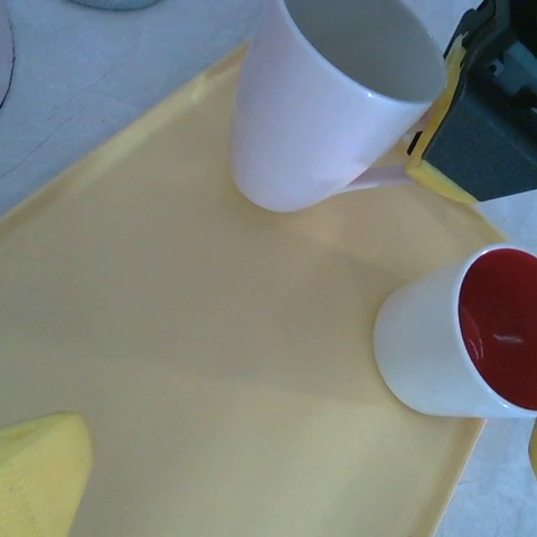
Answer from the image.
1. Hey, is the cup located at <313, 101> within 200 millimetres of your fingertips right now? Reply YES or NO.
YES
